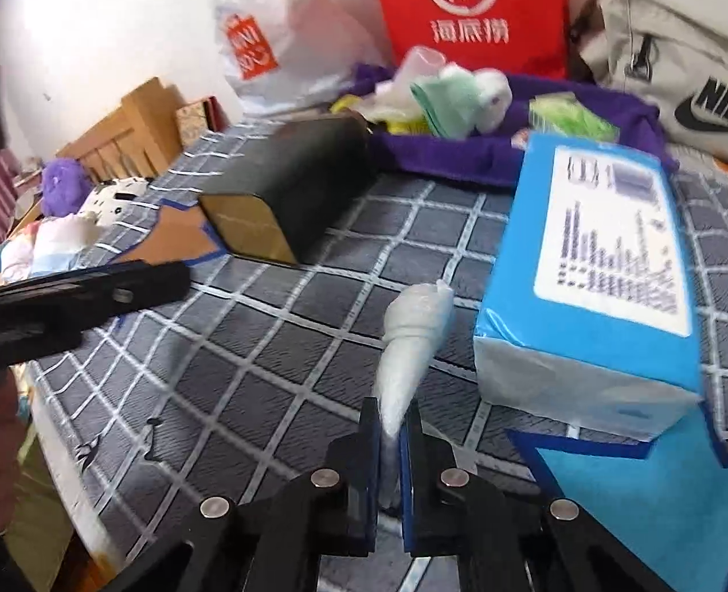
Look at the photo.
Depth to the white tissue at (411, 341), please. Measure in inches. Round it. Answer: About 5in.
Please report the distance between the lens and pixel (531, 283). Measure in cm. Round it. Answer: About 11cm.
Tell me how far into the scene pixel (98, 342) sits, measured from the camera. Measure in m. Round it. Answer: About 0.25m.
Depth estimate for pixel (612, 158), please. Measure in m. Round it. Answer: About 0.15m.
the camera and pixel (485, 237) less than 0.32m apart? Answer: Yep.
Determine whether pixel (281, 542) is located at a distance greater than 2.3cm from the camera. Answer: Yep.
